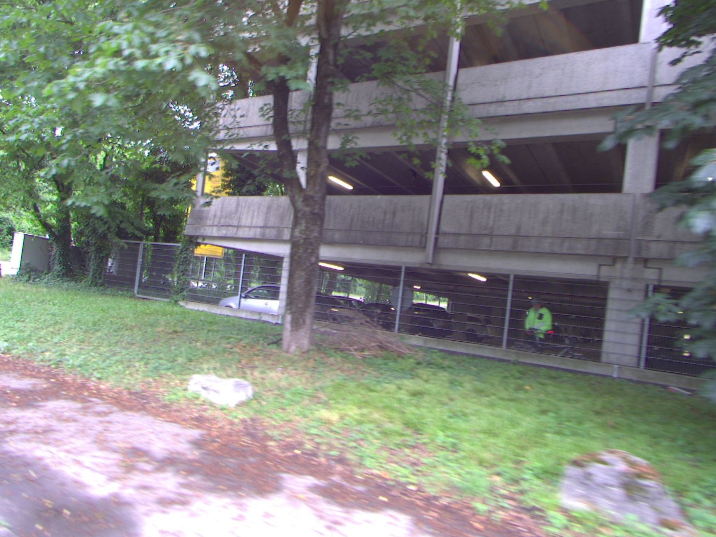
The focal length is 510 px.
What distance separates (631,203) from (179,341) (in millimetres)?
8738

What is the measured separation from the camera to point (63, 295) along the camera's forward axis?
1350 cm

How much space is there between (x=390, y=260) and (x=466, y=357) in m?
2.99

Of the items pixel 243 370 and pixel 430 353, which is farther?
pixel 430 353

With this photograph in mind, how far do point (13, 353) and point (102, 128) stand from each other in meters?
3.40

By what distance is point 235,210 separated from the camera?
15.0 m

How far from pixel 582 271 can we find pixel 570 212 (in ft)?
3.81

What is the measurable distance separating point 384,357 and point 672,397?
4602 millimetres

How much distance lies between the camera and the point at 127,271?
22207 mm

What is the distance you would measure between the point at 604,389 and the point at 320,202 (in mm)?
5058

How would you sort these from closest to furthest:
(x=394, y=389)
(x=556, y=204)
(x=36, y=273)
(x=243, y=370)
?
(x=394, y=389), (x=243, y=370), (x=556, y=204), (x=36, y=273)

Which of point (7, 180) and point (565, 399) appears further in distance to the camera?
point (7, 180)

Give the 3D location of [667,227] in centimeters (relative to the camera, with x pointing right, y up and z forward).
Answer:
(565, 71, 974)

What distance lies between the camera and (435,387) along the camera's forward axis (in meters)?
6.38

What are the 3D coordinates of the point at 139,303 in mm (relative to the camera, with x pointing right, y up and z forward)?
(-6457, -979, 14769)

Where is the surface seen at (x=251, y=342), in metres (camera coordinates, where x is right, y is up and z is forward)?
(-1.84, -1.23, 8.69)

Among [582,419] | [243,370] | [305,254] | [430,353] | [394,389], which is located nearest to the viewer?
[582,419]

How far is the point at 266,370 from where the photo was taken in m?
6.99

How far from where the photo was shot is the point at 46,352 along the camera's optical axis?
684 centimetres

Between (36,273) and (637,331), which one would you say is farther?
(36,273)

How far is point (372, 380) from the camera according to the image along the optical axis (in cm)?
671

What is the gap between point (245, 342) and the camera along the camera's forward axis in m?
8.99

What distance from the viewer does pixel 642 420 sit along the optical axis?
19.6 feet
